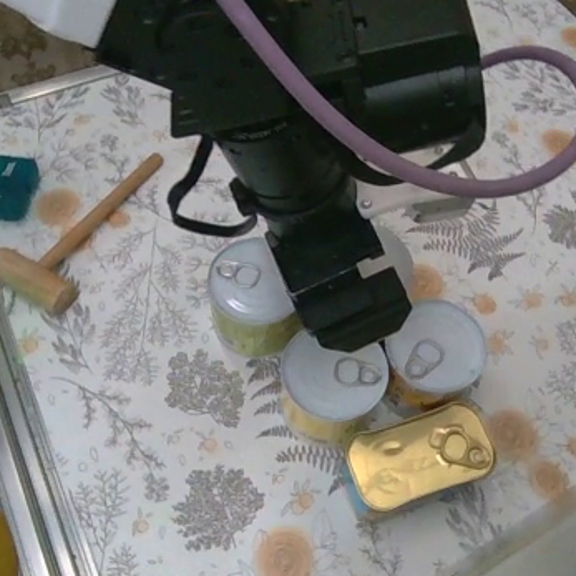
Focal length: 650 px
Which is closer to where the photo was taken from, the gold oblong tin at [440, 450] or the wooden mallet at [34, 279]?
Answer: The gold oblong tin
Estimate the gold oblong tin at [440, 450]'s real width, not how big it looks in the image. No need to be exact.
Answer: About 5 cm
longest dimension the gold oblong tin at [440, 450]
No need to be exact.
Answer: About 10 cm
The can at [332, 389] to the gold oblong tin at [440, 450], how far? No need to be exact.
Answer: About 8 cm
depth from camera for the can at [332, 389]
No need to be exact.
Answer: About 44 cm
